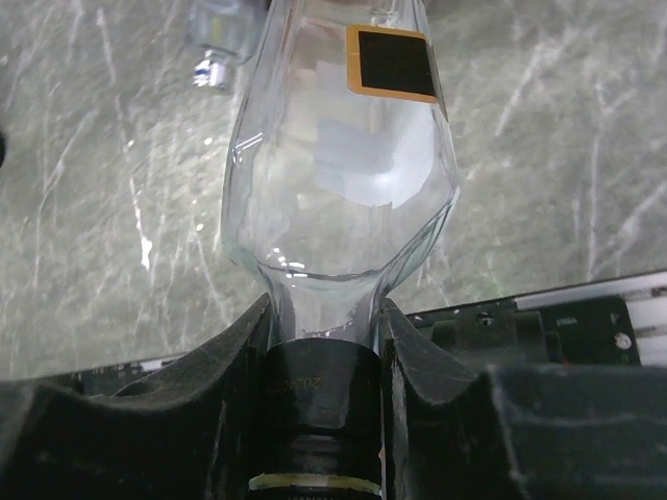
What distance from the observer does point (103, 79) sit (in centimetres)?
55.4

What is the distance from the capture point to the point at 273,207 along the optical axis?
5.27 inches

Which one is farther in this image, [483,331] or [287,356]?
[483,331]

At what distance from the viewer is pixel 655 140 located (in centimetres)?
34.1

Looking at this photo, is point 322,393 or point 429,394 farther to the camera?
point 322,393

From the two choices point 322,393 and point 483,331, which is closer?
point 322,393

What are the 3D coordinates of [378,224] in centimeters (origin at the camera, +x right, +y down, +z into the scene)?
(1.3, -0.7, 13.2)

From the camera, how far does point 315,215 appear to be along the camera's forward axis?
132mm

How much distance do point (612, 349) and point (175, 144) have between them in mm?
476

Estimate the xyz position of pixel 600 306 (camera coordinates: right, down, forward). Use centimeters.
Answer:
(21.5, 4.6, 35.5)

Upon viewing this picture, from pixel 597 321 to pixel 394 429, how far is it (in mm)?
327

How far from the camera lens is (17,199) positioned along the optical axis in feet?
2.03

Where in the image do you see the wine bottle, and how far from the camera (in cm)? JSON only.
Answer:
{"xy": [340, 177], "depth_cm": 13.4}

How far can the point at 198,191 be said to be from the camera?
19.88 inches

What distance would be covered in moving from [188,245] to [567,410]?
1.683ft

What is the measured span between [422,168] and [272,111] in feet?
0.16

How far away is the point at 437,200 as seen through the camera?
133mm

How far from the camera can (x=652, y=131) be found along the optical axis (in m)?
0.34
